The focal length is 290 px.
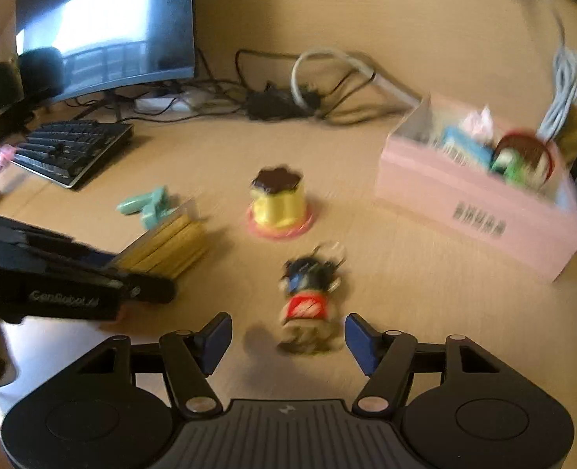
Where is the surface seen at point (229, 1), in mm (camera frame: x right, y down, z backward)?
(-96, -392, -366)

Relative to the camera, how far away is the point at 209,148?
0.358 meters

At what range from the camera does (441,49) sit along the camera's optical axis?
300mm

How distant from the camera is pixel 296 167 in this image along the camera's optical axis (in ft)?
1.027

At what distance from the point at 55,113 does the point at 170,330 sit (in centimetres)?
86.7

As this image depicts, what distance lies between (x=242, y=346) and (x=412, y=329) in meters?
0.109

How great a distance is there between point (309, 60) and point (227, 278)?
0.368 metres

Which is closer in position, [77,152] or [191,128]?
[77,152]

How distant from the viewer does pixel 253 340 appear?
173 millimetres

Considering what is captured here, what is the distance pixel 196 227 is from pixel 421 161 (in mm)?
180

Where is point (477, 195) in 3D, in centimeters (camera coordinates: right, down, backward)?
(14.9, -3.2, -19.4)

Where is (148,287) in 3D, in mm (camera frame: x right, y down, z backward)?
(-85, 32, -161)

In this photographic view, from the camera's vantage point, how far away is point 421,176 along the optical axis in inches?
8.53

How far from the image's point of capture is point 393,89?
357 millimetres

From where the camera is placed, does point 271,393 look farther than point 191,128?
No

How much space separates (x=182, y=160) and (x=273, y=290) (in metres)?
0.232

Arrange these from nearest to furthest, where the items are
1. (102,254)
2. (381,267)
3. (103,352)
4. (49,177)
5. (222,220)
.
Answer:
1. (103,352)
2. (102,254)
3. (381,267)
4. (222,220)
5. (49,177)

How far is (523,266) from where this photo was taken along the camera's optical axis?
0.199 meters

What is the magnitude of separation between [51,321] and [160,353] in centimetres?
19.8

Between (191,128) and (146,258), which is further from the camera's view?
(191,128)

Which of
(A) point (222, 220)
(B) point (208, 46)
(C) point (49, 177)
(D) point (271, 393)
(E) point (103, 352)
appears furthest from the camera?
(B) point (208, 46)

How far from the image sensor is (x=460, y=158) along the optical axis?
0.233 m

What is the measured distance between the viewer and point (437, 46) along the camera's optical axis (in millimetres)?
300
